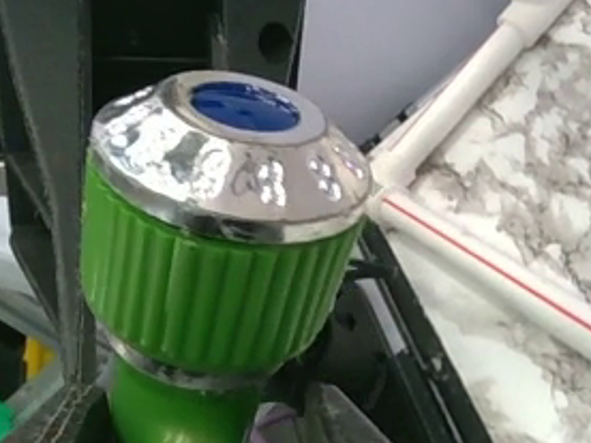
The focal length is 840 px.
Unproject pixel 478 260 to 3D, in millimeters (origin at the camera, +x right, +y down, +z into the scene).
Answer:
(112, 25, 528)

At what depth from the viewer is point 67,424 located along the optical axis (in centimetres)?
11.5

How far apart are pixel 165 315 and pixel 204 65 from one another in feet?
0.32

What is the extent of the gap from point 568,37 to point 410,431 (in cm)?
32.1

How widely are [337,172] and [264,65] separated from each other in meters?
0.09

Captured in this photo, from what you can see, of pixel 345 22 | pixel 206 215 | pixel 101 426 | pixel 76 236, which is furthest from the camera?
pixel 345 22

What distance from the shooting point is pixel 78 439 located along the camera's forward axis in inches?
4.45

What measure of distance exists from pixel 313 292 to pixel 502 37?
22.59 inches

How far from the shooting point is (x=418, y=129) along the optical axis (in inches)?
25.82

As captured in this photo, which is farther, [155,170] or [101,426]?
[101,426]

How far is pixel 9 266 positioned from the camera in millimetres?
493

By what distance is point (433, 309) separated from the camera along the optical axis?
1.857 ft

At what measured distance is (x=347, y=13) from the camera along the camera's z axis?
725 millimetres

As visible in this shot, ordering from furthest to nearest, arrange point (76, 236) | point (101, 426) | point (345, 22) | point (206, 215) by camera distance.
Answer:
point (345, 22) > point (76, 236) > point (101, 426) > point (206, 215)

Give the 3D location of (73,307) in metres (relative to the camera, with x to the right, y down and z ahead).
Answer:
(-0.046, 0.018, 0.171)

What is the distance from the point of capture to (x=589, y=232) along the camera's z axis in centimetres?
51.7

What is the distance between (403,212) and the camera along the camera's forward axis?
0.62 m

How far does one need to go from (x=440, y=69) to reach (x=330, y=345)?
350mm

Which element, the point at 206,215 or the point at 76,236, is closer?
the point at 206,215

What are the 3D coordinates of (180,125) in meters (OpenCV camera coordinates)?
(-0.015, -0.012, 0.109)

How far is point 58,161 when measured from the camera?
17.7cm
